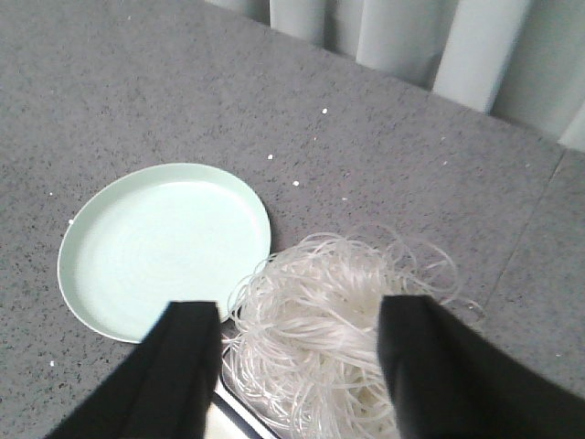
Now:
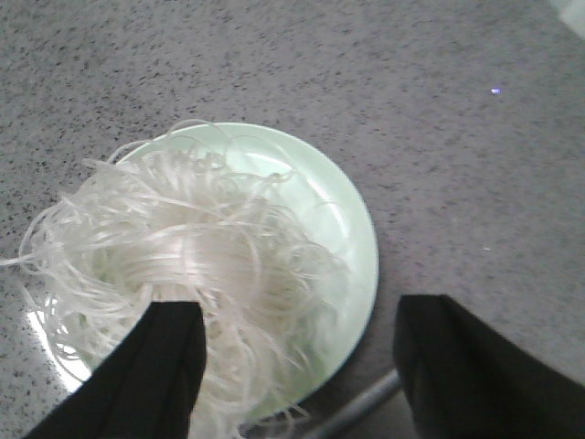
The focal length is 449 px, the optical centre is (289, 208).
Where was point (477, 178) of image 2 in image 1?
[327, 160]
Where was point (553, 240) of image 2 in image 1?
[383, 182]
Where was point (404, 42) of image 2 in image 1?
[263, 96]
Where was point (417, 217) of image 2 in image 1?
[292, 191]
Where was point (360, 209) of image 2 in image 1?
[249, 192]
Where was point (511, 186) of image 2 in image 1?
[349, 159]
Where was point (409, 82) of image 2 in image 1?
[271, 118]
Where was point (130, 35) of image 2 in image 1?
[79, 137]
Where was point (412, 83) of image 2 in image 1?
[273, 118]
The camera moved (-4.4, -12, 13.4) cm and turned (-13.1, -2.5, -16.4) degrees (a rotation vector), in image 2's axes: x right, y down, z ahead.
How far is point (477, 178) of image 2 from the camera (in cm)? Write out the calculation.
In image 1: (327, 160)
Lens distortion: small
With the camera's turn undone = (327, 160) rotated by (13.1, 2.5, 16.4) degrees = (377, 69)
Parallax in y = 69 - 178 = -109 px
Pixels from centre = 69 - 208 = -139 px
Depth = (focal length × move down - pixels from centre × move ahead) / parallax = (449 × (-12) - (-139) × 13.4) / (-109) = (-5388 - (-1862.6)) / (-109) = -3525.4 / (-109) = 32.3 cm
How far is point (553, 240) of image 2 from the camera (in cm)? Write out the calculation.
In image 1: (383, 182)
Lens distortion: small
With the camera's turn undone = (383, 182) rotated by (13.1, 2.5, 16.4) degrees = (426, 109)
Parallax in y = 109 - 240 = -131 px
Pixels from centre = 109 - 208 = -99 px
Depth = (focal length × move down - pixels from centre × move ahead) / parallax = (449 × (-12) - (-99) × 13.4) / (-131) = (-5388 - (-1326.6)) / (-131) = -4061.4 / (-131) = 31.0 cm
